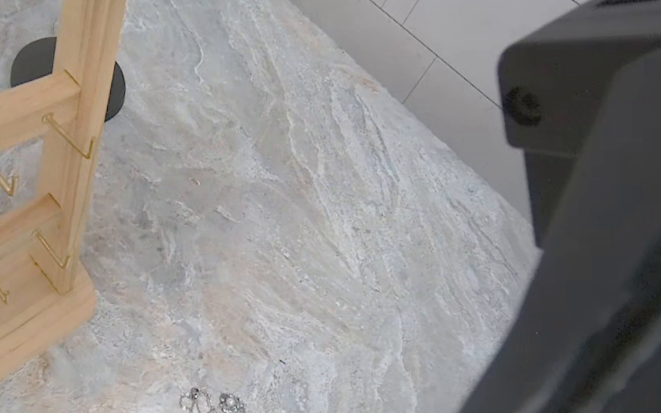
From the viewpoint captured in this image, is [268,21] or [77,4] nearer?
[77,4]

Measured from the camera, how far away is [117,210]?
42.3 centimetres

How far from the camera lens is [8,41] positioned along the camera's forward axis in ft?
1.565

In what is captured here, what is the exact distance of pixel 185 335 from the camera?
0.389 m

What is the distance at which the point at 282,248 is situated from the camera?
19.23 inches

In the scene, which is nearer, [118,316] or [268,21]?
[118,316]

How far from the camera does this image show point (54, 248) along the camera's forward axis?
32.1cm

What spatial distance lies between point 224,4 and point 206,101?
18.8 centimetres

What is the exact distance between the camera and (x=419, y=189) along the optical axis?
0.629 metres

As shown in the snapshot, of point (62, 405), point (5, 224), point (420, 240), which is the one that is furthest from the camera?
point (420, 240)

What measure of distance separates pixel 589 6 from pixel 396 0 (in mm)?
660

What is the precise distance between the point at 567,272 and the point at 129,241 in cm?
38.7

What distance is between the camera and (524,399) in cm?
6.7

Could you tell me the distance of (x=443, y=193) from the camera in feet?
2.110

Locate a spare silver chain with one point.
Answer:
(209, 410)

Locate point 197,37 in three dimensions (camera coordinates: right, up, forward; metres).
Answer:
(-0.158, 0.187, 0.619)

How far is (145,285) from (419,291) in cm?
25.7

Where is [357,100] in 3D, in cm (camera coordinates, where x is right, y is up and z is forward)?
(2.4, 11.7, 68.3)
